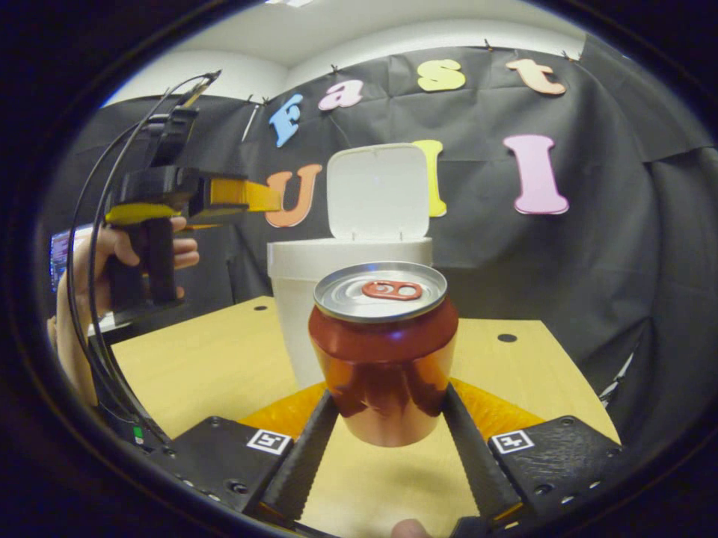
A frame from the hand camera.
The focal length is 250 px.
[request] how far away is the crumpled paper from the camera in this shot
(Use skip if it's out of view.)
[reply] skip
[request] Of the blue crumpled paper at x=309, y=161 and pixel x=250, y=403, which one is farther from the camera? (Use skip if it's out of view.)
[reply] skip
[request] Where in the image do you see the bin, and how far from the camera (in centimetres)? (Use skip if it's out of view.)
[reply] x=301, y=273, 26.6 cm
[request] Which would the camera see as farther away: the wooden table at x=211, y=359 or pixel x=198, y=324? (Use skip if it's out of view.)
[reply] pixel x=198, y=324
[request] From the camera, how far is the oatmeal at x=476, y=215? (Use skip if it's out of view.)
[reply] skip
